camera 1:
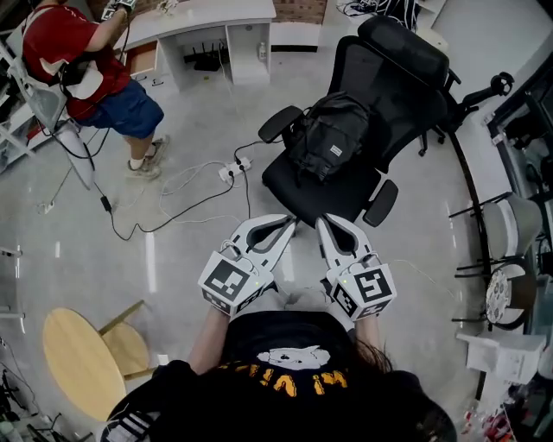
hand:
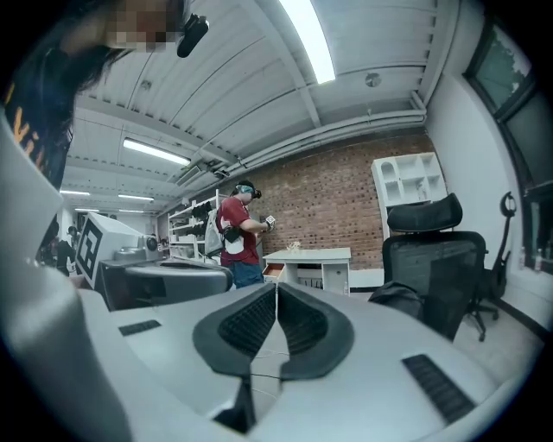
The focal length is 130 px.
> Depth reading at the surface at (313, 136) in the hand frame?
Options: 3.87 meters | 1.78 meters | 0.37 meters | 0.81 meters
1.78 meters
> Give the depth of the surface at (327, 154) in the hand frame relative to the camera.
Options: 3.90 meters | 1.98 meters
1.98 meters
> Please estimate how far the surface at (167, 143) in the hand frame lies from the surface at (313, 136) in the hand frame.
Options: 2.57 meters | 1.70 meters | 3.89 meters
2.57 meters
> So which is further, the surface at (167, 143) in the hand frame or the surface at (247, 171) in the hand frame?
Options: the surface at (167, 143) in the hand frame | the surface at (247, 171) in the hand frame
the surface at (247, 171) in the hand frame
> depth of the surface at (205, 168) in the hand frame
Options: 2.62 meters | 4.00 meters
2.62 meters
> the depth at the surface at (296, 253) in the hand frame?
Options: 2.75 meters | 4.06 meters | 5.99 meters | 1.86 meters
1.86 meters
